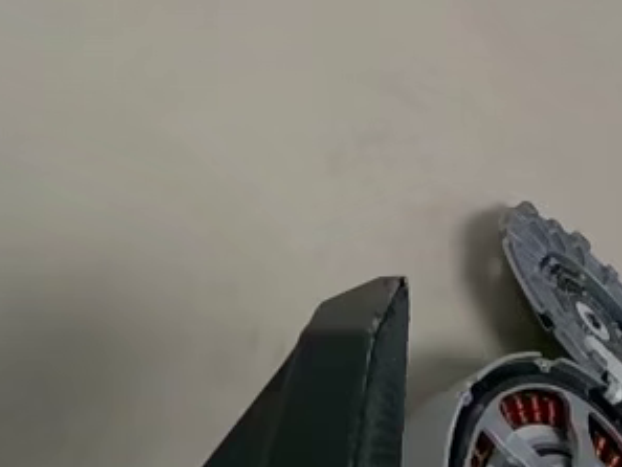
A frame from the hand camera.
Distance from the point at (340,258) to the lid at (585,313) in millimetres? Use a full sentence. The 3D distance between the lid at (585,313) and the point at (340,258) comes to 78 mm.
How far does the lid at (585,313) lie from the point of view of this shot in millimetres? Use a full sentence. The lid at (585,313) has a depth from the camera of 238 mm.
depth of the point at (455,455)
(Unit: millimetres) Use a full sentence. Measured from the camera, the point at (455,455) is 174 mm away.
Find the depth of the point at (267,277). (Unit: millimetres) Use a full sentence. Along the camera's viewing axis, the point at (267,277) is 200 mm out.
